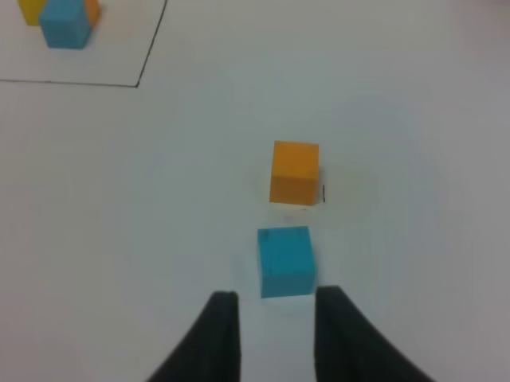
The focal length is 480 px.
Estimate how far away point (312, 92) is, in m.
0.53
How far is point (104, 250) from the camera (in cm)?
39.6
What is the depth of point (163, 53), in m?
0.56
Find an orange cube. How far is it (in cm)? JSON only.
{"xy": [296, 171], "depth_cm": 40.5}
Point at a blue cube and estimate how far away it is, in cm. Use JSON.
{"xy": [286, 261], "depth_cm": 35.7}
